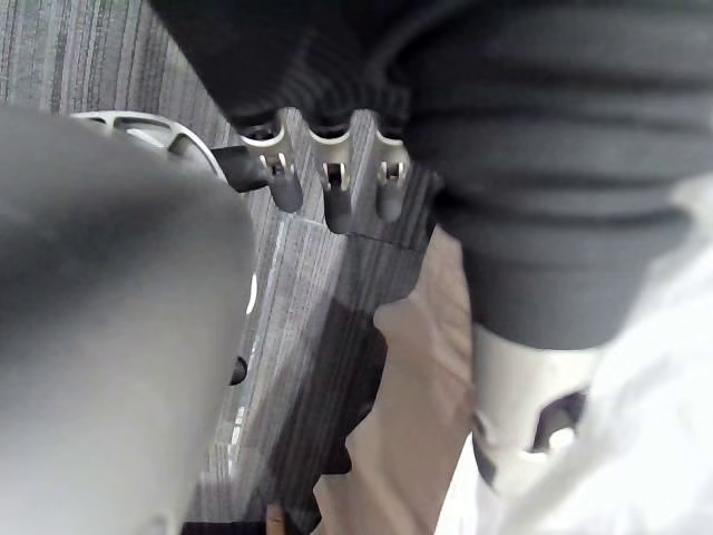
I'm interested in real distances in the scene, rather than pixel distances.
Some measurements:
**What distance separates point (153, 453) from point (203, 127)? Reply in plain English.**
Close to 57.0 cm.

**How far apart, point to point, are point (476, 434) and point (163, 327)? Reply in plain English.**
Looks like 8.7 cm.

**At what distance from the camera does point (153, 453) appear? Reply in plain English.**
It's about 8.7 cm away.

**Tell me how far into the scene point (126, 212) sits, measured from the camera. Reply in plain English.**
8.5 cm.

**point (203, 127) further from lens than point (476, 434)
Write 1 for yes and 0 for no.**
1

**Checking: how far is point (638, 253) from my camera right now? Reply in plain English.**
It's roughly 5.0 cm from the lens.

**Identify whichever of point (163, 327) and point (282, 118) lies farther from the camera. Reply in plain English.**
That's point (282, 118).

